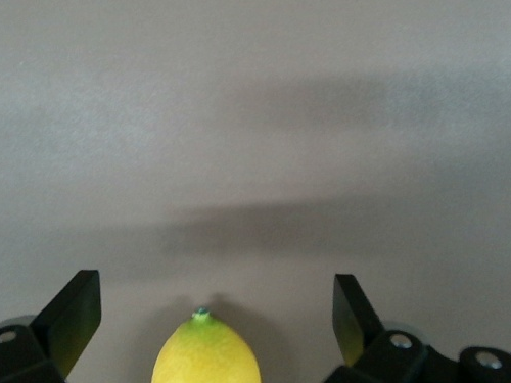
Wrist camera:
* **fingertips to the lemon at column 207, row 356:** Left by 1 cm, then down by 5 cm, then forward by 4 cm
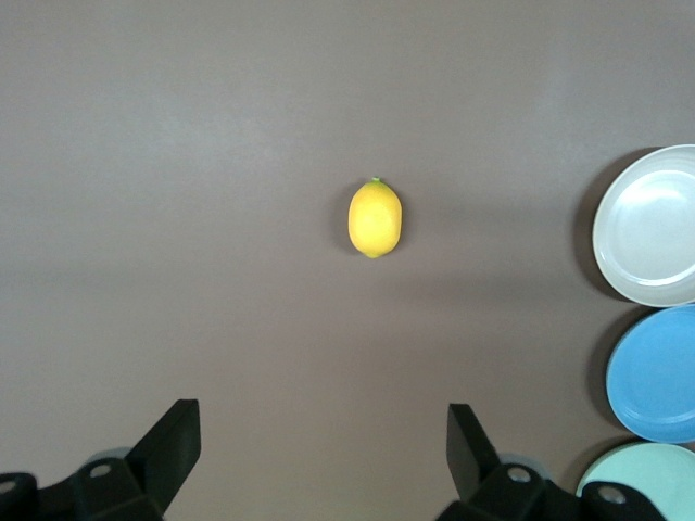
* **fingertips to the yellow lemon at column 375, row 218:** Right by 4 cm, then up by 9 cm, then forward by 32 cm
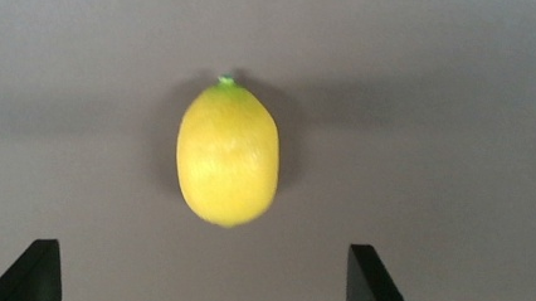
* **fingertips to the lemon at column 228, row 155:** Right by 1 cm, then up by 1 cm, then forward by 11 cm
